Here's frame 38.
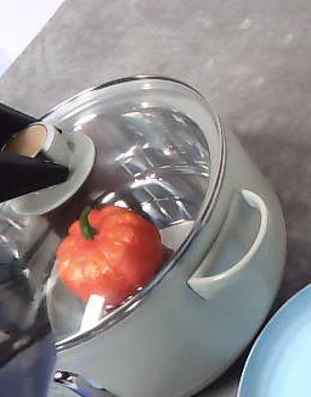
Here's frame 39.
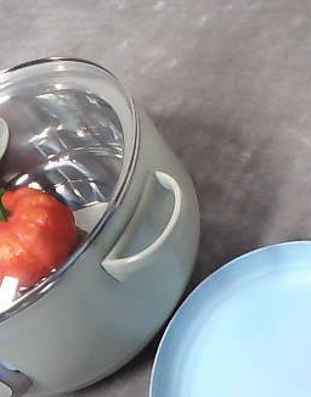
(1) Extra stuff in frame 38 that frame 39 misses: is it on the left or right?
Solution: left
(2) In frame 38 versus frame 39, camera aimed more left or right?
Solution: left
